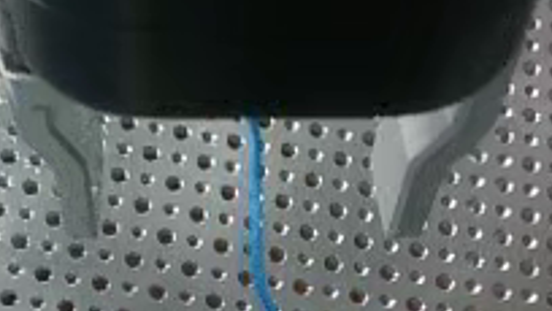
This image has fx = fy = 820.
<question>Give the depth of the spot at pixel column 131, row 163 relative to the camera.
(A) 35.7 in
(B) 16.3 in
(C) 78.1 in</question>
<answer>B</answer>
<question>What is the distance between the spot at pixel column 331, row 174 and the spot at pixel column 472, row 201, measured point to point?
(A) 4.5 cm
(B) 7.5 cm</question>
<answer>B</answer>
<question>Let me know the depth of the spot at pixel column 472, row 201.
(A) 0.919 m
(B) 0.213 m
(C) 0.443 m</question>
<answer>C</answer>
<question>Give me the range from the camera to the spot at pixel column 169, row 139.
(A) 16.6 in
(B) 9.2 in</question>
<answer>A</answer>
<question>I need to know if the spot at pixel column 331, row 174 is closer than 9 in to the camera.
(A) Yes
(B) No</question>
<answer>B</answer>
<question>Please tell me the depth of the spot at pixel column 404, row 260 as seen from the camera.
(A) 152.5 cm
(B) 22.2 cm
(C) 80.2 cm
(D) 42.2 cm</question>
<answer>D</answer>
